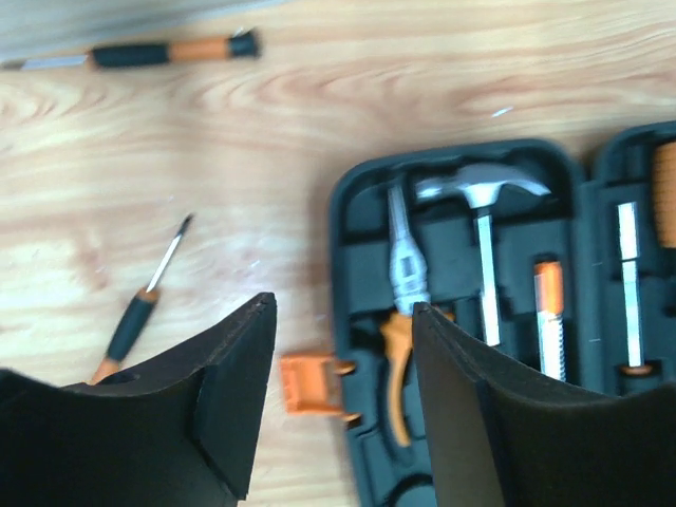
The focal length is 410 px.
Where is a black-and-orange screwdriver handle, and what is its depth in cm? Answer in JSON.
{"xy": [238, 47], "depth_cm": 22.7}
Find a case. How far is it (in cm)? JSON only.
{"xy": [568, 226], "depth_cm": 22.9}
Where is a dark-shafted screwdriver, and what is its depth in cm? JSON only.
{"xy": [137, 314], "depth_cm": 24.1}
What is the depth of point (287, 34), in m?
0.240
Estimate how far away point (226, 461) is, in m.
0.092
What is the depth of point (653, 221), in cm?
24.2
